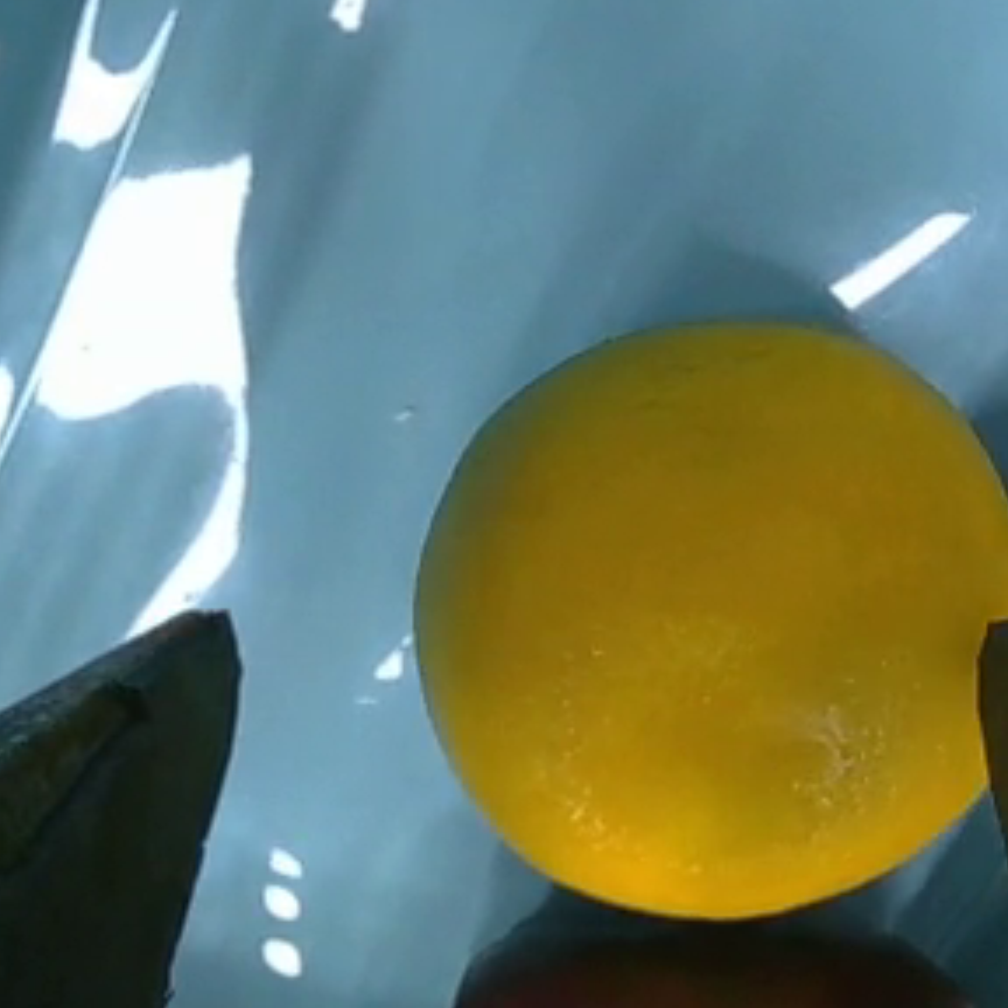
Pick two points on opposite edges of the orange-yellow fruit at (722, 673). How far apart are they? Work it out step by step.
Actual size: about 6.9 cm
Opposite edges: (722, 327), (722, 915)
Size in pixels = 915 - 327 = 588 px
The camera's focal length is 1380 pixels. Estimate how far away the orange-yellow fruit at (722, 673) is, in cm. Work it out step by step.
Distance from the camera = focal length * actual size / size in pixels = 1380 * 6.9 / 588 = 16.2 cm
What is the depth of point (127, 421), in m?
0.191
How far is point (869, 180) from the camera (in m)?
0.193
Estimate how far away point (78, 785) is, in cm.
10.5
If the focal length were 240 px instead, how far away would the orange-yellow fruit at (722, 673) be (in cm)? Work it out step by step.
Distance from the camera = focal length * actual size / size in pixels = 240 * 6.9 / 588 = 2.8 cm
